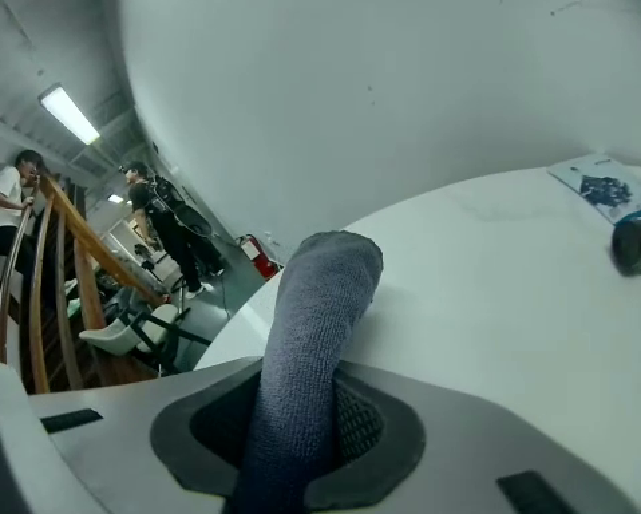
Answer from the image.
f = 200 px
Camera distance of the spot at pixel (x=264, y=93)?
about 44.7 cm
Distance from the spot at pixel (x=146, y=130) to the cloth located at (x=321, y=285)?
about 317.6 cm
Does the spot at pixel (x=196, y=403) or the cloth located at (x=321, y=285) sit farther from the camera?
the cloth located at (x=321, y=285)
